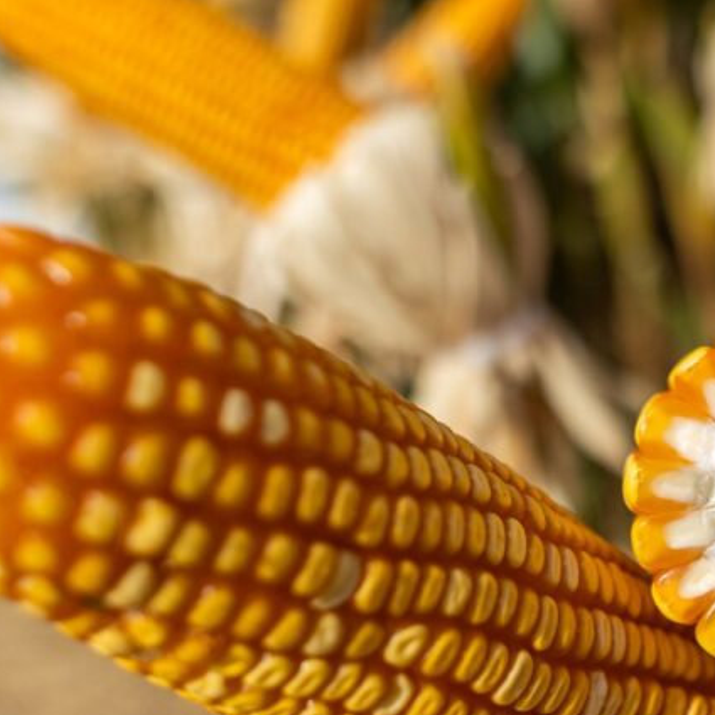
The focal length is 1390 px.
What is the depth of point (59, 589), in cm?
17.2
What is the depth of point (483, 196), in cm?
39.3
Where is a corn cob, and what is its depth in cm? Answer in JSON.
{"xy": [299, 557], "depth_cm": 18.0}
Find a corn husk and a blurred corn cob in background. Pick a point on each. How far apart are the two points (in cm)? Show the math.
Corn husk: at (425, 294), depth: about 39.9 cm
Blurred corn cob in background: at (301, 169), depth: about 42.2 cm
Difference in the image plane: about 5.6 cm
Depth difference = 42.2 - 39.9 = 2.3 cm
Straight-line distance = sqrt(difference in the image plane^2 + depth difference^2) = sqrt(5.6^2 + 2.3^2) = 6.1 cm
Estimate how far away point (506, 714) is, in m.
0.198
